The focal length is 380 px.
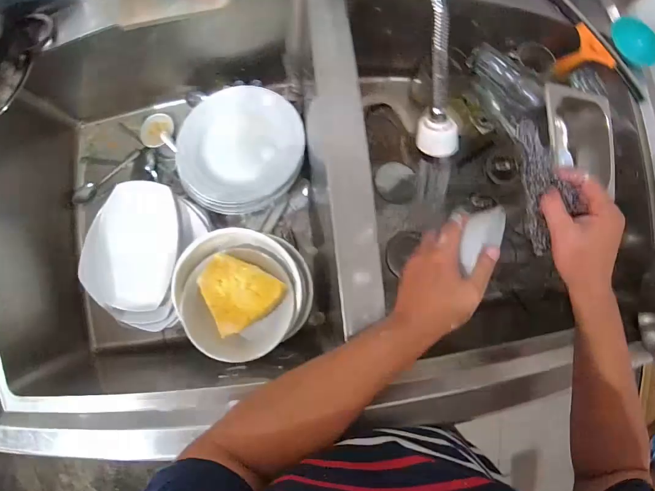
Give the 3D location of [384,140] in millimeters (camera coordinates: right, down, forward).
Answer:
(103, -195, 675)

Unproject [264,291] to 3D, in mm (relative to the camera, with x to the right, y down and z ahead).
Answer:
(-81, 59, 484)

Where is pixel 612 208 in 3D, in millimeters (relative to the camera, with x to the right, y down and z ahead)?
(270, -45, 285)

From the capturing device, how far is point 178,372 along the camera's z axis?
2.124 ft

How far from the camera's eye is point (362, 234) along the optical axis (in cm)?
41.6

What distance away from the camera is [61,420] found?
34.4 centimetres

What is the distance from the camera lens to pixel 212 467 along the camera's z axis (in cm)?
28.6

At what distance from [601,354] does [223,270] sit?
0.46 m

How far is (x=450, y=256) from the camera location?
0.40 meters

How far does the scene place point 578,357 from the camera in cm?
32.1

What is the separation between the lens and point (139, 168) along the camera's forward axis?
0.68 metres

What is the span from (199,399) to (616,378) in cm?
46.4

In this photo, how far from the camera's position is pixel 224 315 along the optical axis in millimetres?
484

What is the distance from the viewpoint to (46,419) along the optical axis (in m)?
0.34
